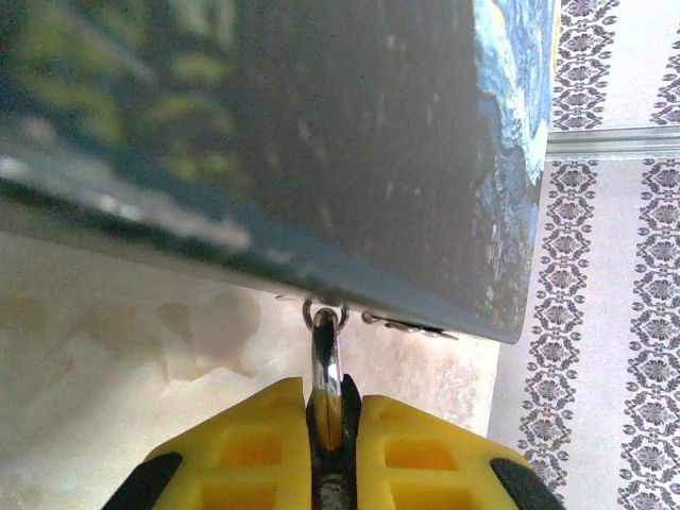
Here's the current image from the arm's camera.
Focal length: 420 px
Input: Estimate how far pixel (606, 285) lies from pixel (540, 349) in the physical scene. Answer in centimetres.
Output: 14.2cm.
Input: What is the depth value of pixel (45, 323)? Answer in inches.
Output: 3.2in.
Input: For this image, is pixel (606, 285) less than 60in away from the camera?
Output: Yes.
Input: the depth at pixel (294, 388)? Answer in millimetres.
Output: 90mm.
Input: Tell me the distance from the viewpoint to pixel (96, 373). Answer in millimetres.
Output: 92mm.
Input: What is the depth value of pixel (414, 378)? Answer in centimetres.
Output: 28.7cm.
